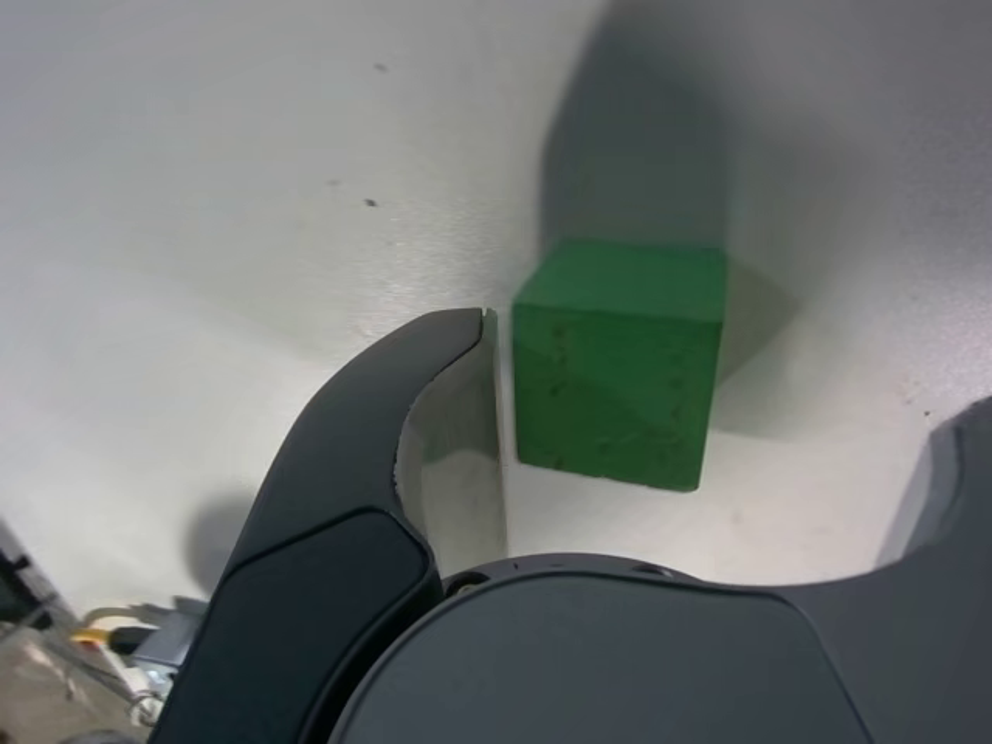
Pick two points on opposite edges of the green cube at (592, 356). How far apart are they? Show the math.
Actual size ≈ 3.5 cm
Edges: (513, 346), (714, 372)
Apparent size = √((714 - 513)² + (372 - 346)²) = 203 px
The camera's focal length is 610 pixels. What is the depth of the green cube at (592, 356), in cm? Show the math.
Distance from the camera = focal length × actual size / apparent size = 610 × 3.5 / 203 = 10.5 cm
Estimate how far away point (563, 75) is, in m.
0.128
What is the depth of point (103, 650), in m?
0.356
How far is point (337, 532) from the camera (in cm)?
7.1
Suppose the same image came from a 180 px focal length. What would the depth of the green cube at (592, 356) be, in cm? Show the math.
Distance from the camera = focal length × actual size / apparent size = 180 × 3.5 / 203 = 3.1 cm
